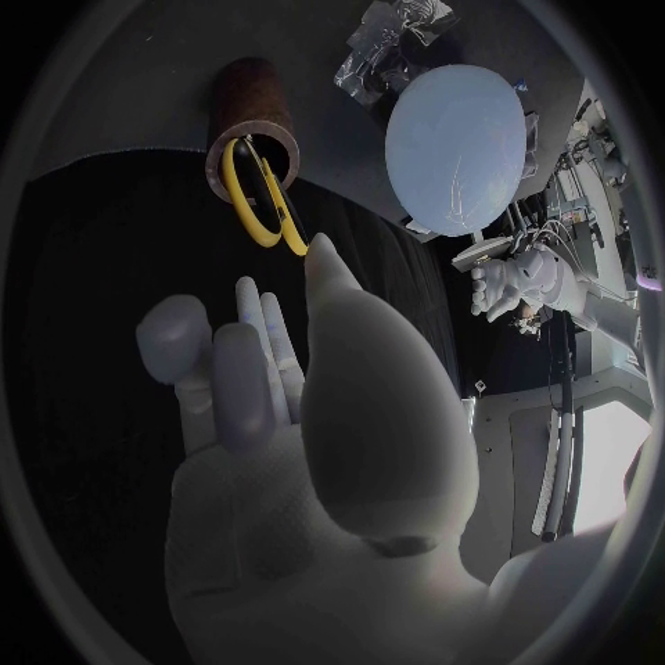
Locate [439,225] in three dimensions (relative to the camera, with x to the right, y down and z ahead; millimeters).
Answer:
(140, -106, 194)

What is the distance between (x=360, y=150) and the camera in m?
0.27

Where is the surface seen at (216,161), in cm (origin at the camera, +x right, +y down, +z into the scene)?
(-9.9, -12.2, 12.4)

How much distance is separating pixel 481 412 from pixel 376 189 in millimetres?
2774

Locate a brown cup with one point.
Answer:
(250, 104)

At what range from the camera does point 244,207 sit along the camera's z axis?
10.2cm

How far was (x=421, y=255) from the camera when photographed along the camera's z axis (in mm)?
1734

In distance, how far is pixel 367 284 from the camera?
905 millimetres

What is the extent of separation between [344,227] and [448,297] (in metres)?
2.43

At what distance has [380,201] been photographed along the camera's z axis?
41.7 centimetres

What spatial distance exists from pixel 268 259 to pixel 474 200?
543mm

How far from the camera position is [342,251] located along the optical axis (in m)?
0.81

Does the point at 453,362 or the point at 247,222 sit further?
the point at 453,362

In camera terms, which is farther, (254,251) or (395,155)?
(254,251)

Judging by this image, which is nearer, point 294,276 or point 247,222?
point 247,222

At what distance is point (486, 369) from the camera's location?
6.937ft

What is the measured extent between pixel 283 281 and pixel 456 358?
276.6cm

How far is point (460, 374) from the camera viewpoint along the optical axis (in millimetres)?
2419

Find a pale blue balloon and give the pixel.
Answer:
[457, 146]
